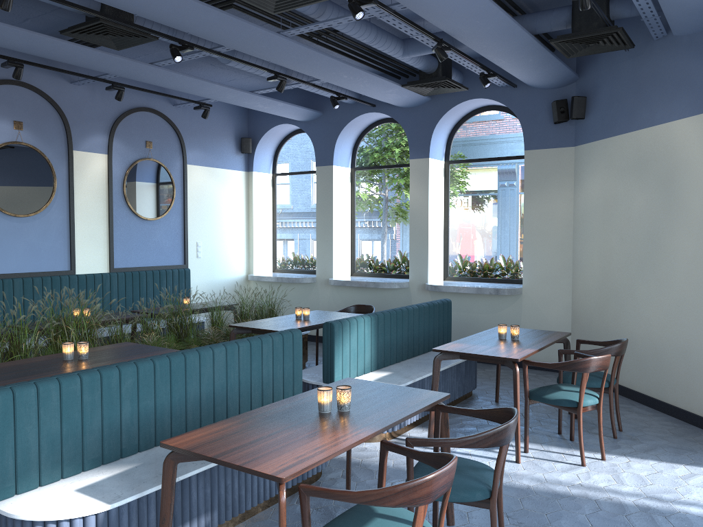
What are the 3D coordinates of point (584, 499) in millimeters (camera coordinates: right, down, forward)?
(1454, 1471, 3797)

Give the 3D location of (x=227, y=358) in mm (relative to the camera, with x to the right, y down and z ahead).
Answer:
(-786, 603, 3863)

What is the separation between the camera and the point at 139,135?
827cm

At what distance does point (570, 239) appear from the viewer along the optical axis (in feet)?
23.5

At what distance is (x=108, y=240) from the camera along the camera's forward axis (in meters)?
7.92

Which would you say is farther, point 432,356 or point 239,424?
point 432,356

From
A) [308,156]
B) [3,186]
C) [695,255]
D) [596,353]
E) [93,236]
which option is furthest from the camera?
[308,156]

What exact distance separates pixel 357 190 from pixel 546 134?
3130mm

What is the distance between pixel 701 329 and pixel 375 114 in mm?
5202

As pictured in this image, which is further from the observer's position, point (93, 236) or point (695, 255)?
point (93, 236)

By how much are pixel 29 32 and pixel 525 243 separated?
5717mm

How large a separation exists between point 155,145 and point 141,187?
2.12ft

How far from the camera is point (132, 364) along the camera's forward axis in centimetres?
330

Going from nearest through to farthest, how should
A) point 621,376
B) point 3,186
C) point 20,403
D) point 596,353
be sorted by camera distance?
point 20,403
point 596,353
point 621,376
point 3,186

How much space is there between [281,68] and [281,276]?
337 centimetres

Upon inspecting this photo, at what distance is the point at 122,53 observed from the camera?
7.57 metres

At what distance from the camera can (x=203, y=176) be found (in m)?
9.23

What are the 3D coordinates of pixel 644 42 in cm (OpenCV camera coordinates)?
(284, -214, 589)

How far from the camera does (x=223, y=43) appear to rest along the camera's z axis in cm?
556

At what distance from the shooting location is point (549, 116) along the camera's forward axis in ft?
23.8

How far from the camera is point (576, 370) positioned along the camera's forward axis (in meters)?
4.30

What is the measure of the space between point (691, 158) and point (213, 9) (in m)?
4.24

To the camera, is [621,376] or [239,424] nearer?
[239,424]
